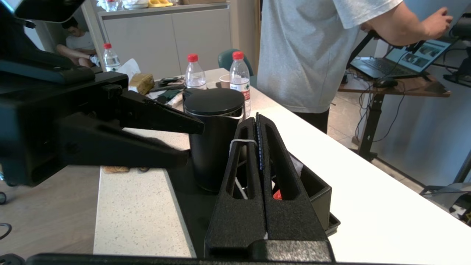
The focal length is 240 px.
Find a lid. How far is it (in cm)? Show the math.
Position in the image: (216, 101)
Endpoints: (184, 101), (244, 101)
Size in the image = 244 - 184 = 60 px
Physical size: about 11.7 cm
Depth = focal length * physical size / size in the image = 240 * 11.7 / 60 = 46.8 cm
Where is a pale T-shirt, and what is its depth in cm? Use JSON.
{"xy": [310, 27], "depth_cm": 78.3}
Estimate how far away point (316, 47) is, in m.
0.810
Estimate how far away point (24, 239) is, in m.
1.473
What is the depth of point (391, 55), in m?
1.281
